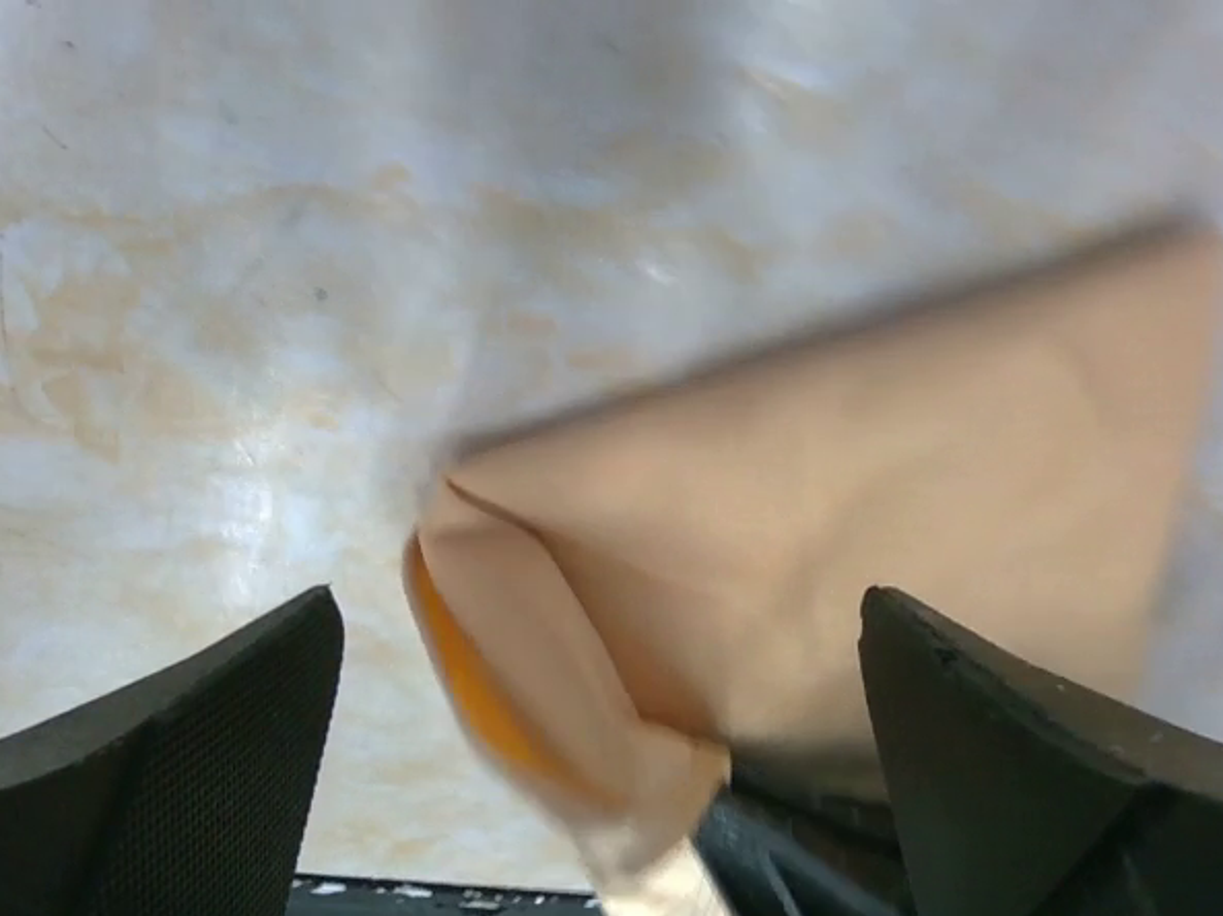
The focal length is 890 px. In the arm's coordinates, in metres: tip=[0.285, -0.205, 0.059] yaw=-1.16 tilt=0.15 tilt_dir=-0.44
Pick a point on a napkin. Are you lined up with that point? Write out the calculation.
Napkin: pixel (867, 498)
Going straight down, the gripper lands at: (574, 424)
Error right in the picture ≈ 0.068 m
Error up in the picture ≈ -0.029 m
Picture right, in the arm's axes = (cos(yaw), sin(yaw)) = (cos(-1.16), sin(-1.16)) = (0.399, -0.917)
Picture up, in the arm's axes = (-sin(yaw), cos(yaw)) = (0.917, 0.399)
Move = error right * picture right + error up * picture up = 0.068 * (0.399, -0.917) + (-0.029) * (0.917, 0.399) = (0.001, -0.074) m
Goal = tip + move = (0.285, -0.205) + (0.001, -0.074) = (0.286, -0.279) m
Length of the move = sqrt(0.001^2 + (-0.074)^2) = 0.074 m
Lined up (within 0.02 m)? 0.074 >= 0.02, so no
